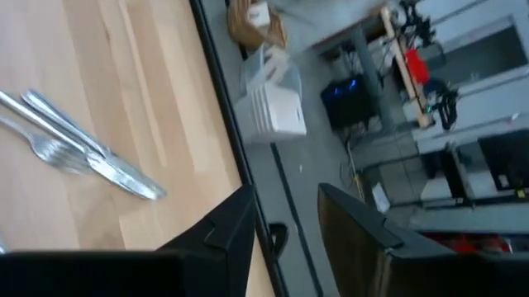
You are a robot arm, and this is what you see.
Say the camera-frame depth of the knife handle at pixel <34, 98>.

Its depth is about 320 mm.

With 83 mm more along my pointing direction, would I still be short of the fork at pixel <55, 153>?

Yes

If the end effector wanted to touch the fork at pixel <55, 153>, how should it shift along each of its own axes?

It's 264 mm left, 65 mm down and 203 mm forward in the gripper's frame.

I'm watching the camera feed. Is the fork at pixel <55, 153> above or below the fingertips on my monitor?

In the photo, the fork at pixel <55, 153> is above the fingertips.

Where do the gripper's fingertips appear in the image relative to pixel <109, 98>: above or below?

In the image, the gripper's fingertips are below pixel <109, 98>.

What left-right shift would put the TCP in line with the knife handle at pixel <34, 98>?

It's 288 mm left.

